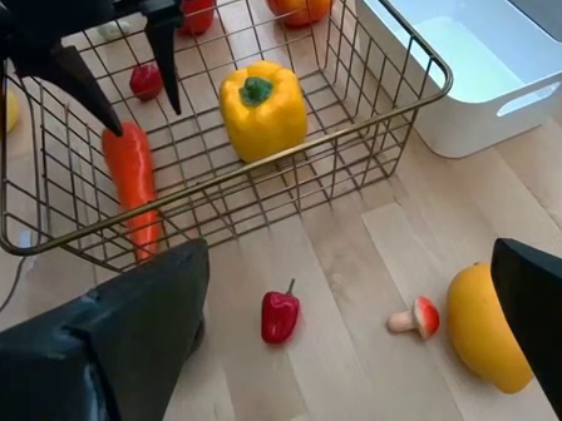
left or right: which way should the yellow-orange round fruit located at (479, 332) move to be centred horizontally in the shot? left
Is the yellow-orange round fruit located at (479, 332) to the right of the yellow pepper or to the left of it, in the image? right
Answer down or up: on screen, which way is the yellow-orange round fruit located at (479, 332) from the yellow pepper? down
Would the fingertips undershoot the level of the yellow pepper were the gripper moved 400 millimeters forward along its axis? nope
